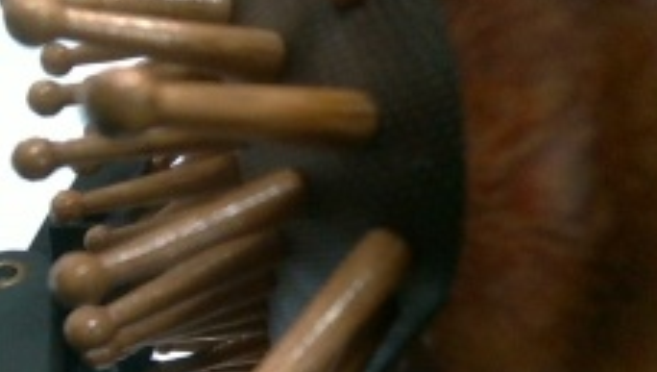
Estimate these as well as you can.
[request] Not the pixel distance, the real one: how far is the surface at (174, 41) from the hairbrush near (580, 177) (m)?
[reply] Approximately 0.046 m.
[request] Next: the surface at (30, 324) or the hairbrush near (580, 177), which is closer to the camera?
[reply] The hairbrush near (580, 177).
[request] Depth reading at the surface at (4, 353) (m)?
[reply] Approximately 0.066 m.
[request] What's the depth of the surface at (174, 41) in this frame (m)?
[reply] Approximately 0.072 m.
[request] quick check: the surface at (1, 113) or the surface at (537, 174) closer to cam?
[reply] The surface at (537, 174).
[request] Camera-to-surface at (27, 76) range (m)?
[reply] Approximately 0.370 m.
